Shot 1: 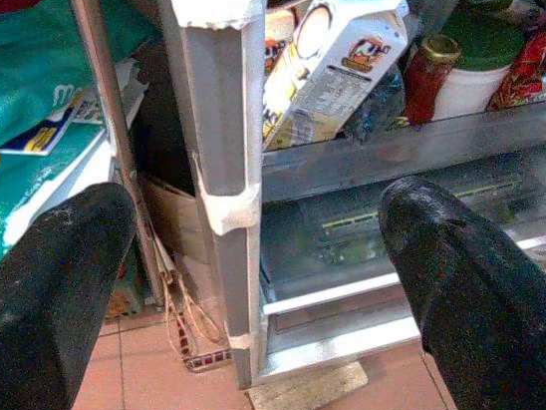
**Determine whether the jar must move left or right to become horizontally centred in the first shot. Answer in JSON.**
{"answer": "left"}

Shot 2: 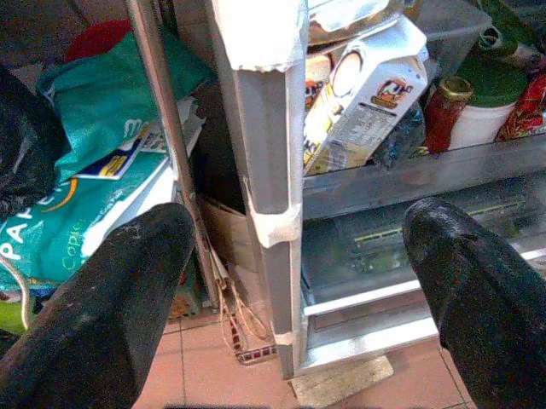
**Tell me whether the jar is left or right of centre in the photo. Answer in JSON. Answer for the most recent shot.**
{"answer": "right"}

